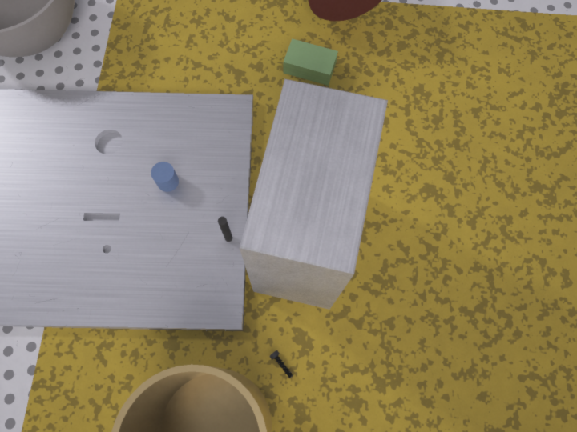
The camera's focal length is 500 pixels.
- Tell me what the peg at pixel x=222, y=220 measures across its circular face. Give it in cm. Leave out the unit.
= 0.5
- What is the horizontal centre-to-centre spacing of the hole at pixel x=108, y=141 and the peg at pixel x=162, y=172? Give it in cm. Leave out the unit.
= 5.2
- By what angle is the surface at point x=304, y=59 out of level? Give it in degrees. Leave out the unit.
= 0
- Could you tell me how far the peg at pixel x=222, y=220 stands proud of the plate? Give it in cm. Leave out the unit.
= 3.8
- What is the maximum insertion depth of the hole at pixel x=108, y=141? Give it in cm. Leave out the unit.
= 0.5
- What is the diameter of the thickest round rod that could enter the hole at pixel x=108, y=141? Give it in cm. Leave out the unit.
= 1.9
